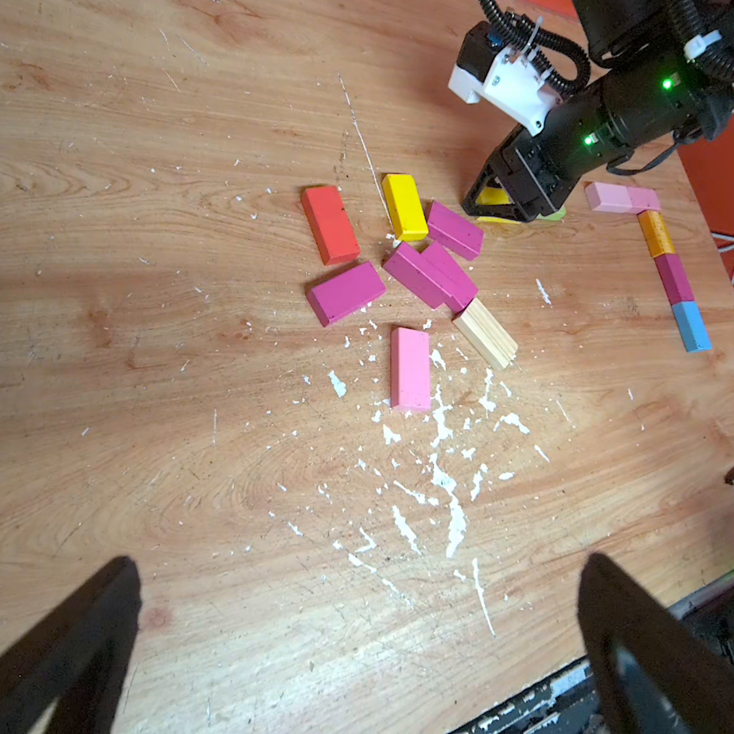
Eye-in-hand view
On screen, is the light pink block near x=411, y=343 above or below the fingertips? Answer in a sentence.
The light pink block near x=411, y=343 appears above the fingertips in the photo.
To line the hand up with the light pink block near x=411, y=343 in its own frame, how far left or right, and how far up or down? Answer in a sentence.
In the tool frame, pointing the fingers straight at the light pink block near x=411, y=343 calls for a shift of 43 mm right and 81 mm down.
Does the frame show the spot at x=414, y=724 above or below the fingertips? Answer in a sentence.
The spot at x=414, y=724 appears below the fingertips in the frame.
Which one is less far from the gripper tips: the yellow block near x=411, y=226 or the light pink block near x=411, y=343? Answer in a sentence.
Weighing the yellow block near x=411, y=226 against the light pink block near x=411, y=343, the one closer to the hand is the light pink block.
